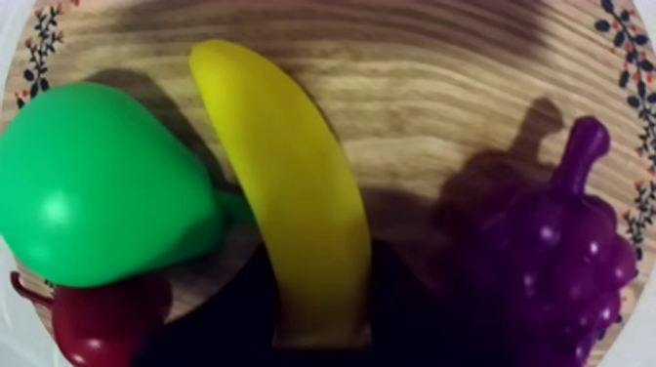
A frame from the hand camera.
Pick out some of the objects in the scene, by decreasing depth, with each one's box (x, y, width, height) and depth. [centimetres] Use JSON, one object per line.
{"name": "red toy cherry", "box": [11, 272, 161, 95], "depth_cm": 10.5}
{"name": "purple toy grapes", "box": [466, 117, 170, 250], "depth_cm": 8.9}
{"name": "green toy pear", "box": [0, 83, 229, 204], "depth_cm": 8.3}

